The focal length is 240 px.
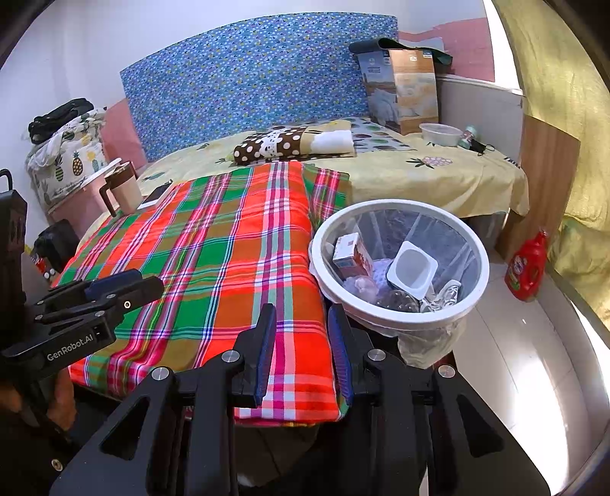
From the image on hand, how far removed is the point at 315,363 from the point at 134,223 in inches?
20.44

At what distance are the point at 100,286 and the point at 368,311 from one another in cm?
24.8

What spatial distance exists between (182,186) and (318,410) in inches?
23.94

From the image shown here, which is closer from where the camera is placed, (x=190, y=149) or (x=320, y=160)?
(x=320, y=160)

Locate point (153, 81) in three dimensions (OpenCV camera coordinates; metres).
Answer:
(-0.990, -1.175, 1.045)

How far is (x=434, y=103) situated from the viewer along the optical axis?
0.966 m

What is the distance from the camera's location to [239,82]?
1.177 m

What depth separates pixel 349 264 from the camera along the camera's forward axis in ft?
1.070

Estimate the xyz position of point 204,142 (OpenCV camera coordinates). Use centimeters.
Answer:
(-64.5, -75.9, 139.8)

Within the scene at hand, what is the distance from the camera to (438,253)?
0.348 m

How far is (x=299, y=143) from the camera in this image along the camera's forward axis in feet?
2.651

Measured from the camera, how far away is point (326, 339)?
21.7 centimetres

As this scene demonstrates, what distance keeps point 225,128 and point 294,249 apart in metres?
1.433

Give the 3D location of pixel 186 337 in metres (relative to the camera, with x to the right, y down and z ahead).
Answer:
(-0.116, 0.087, 0.215)

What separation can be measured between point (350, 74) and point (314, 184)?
3.859 feet

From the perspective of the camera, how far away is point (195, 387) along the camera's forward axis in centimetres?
6.5

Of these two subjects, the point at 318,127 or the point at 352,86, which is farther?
the point at 352,86

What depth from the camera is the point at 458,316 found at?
0.626ft

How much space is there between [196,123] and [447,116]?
5.206ft

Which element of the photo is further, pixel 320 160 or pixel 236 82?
pixel 236 82

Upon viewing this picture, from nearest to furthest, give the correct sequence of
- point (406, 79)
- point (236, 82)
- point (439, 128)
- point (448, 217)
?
1. point (448, 217)
2. point (406, 79)
3. point (439, 128)
4. point (236, 82)

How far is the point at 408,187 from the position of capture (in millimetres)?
640

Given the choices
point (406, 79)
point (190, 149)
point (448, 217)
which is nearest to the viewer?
point (448, 217)
